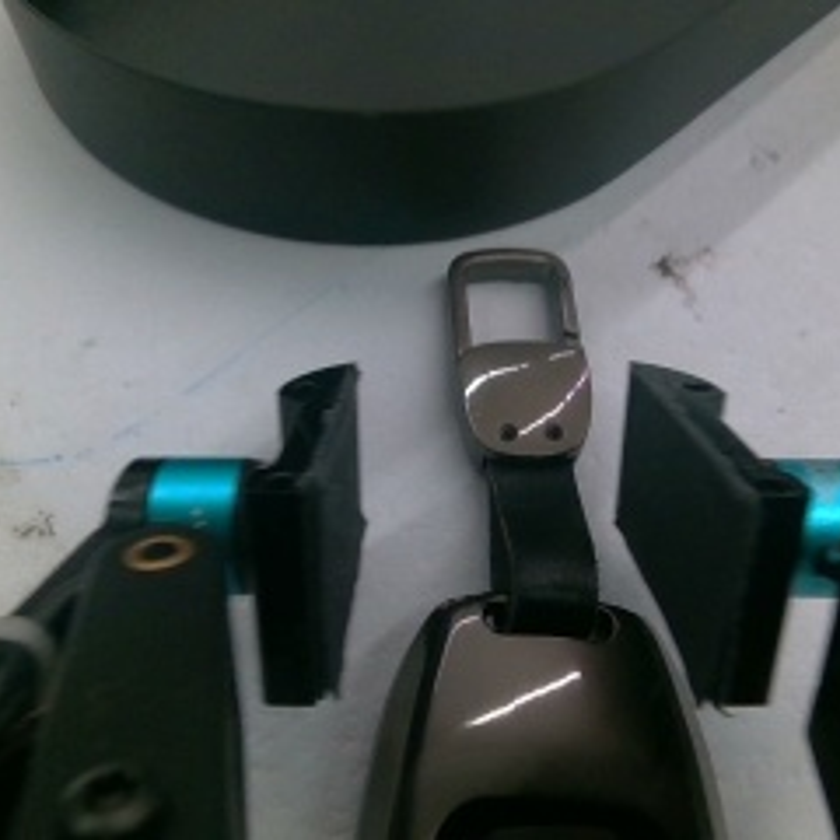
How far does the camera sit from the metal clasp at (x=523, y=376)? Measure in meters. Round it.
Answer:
0.12 m.
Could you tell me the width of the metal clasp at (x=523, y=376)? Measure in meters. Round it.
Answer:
0.02 m.
